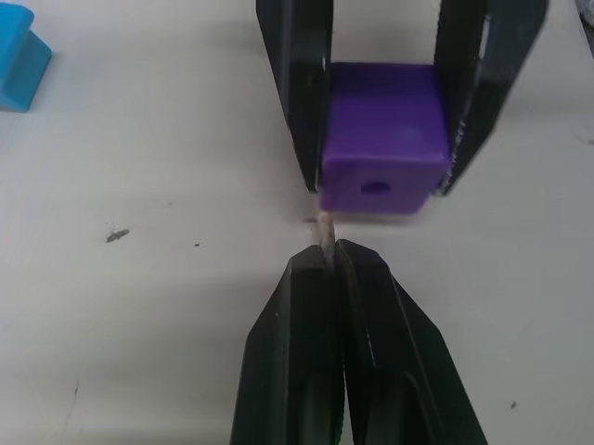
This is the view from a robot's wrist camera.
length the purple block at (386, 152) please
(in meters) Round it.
0.04

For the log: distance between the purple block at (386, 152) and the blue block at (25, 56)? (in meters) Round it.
0.13

